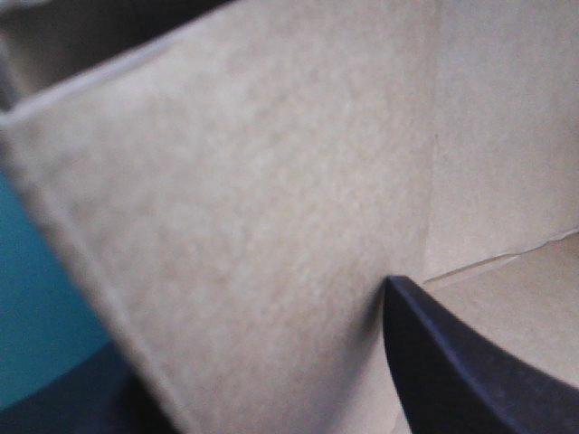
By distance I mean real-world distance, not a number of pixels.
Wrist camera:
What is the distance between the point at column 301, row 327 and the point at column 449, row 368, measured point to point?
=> roughly 0.03 metres
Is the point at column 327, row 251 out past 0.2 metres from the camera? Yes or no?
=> no
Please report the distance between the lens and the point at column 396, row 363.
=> roughly 0.11 metres
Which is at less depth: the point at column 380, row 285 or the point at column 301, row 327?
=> the point at column 301, row 327
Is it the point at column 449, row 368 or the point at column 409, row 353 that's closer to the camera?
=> the point at column 449, row 368
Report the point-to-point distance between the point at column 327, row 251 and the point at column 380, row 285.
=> roughly 0.03 metres
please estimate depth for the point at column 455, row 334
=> roughly 0.09 metres
